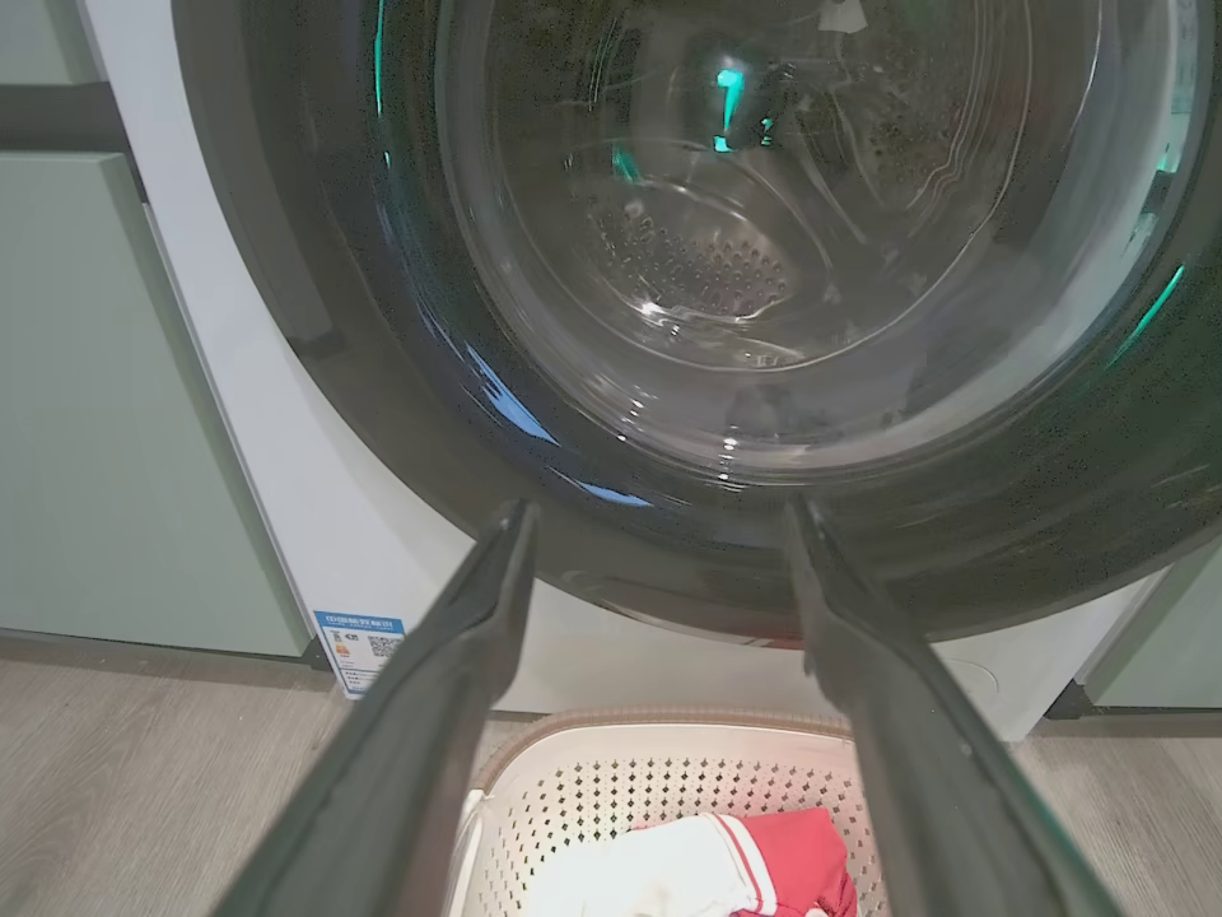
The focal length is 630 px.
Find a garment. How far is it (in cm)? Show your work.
Location: (708, 864)
Opposite edges: (547, 862), (845, 862)
Span in pixels = 845 - 547 = 298 px
Physical span ≈ 21.4 cm
Distance from the camera = focal length * physical span / span in pixels = 630 * 21.4 / 298 = 45.2 cm
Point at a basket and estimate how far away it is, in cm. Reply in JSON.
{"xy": [600, 774], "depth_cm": 43.9}
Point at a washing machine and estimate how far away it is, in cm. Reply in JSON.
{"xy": [984, 269], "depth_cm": 32.4}
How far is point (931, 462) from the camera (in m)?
0.34
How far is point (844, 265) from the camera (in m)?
0.33
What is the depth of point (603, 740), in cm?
42.5
